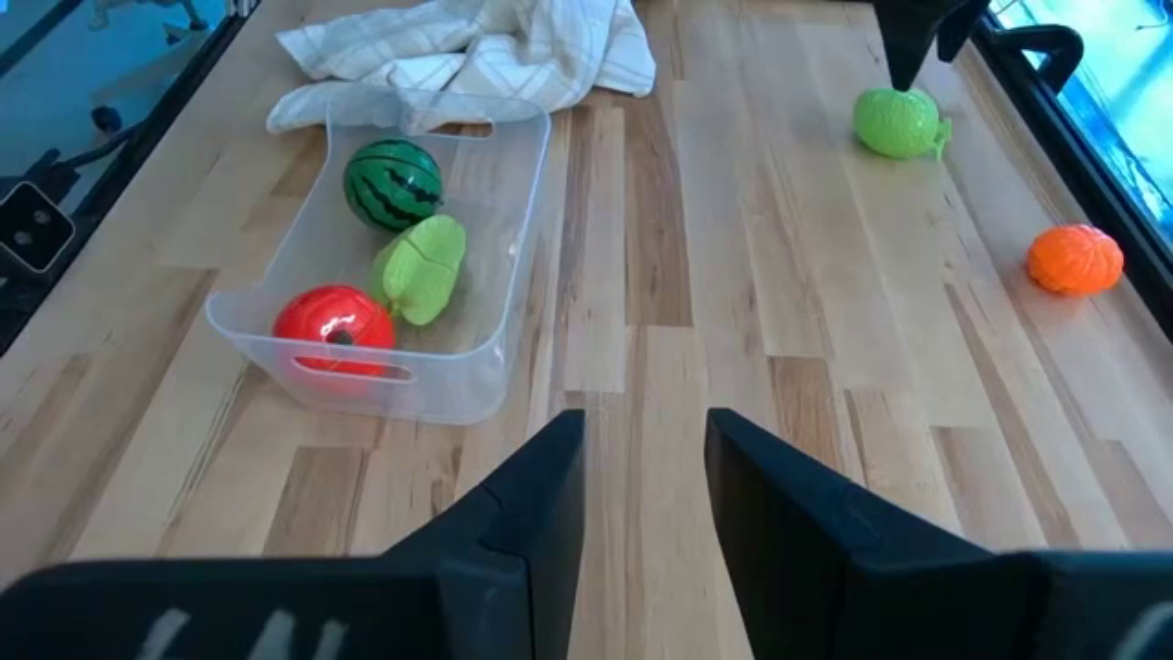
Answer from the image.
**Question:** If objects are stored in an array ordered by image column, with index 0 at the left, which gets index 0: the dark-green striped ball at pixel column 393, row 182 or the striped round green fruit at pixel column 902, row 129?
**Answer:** the dark-green striped ball

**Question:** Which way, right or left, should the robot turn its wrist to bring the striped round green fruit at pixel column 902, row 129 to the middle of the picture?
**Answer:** right

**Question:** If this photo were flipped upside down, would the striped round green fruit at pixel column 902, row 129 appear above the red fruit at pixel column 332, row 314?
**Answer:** no

